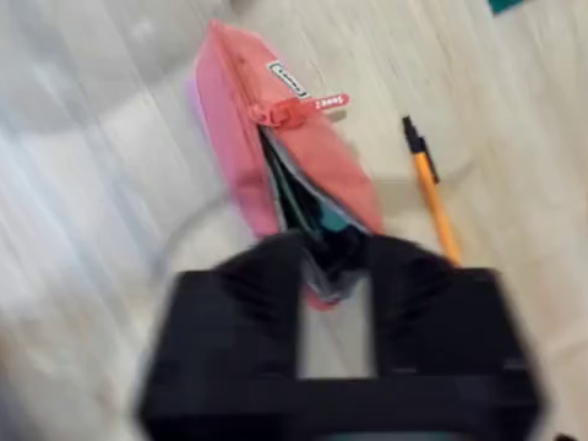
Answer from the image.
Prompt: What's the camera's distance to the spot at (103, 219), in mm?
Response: Approximately 389 mm

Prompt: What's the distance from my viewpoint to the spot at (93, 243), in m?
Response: Approximately 0.391 m

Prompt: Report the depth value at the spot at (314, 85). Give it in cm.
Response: Approximately 37.8 cm

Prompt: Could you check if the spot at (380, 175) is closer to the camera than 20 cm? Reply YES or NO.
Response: NO

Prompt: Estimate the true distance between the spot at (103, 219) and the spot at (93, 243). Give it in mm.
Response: Approximately 21 mm

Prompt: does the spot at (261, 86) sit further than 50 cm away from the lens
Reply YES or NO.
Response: NO

